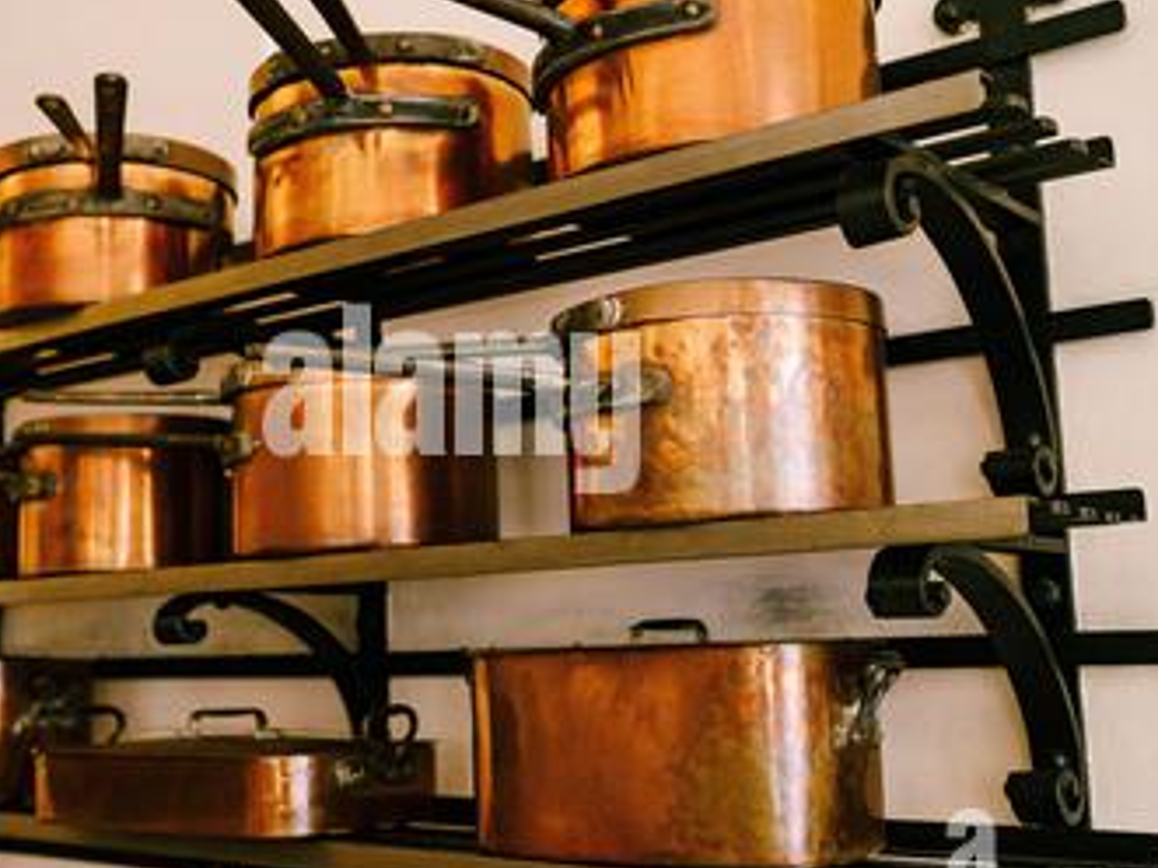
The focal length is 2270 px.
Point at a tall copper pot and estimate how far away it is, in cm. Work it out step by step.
Location: (680, 754)
Edge pixels: (477, 754), (879, 754)
Span in the image = 879 - 477 = 402 px
Actual span ≈ 31.6 cm
Distance = focal length · actual span / span in the image = 2270 · 31.6 / 402 = 178.4 cm
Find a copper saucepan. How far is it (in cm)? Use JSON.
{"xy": [659, 19], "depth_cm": 177.4}
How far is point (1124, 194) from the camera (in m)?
1.912
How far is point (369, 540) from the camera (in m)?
2.012
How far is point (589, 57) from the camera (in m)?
1.819
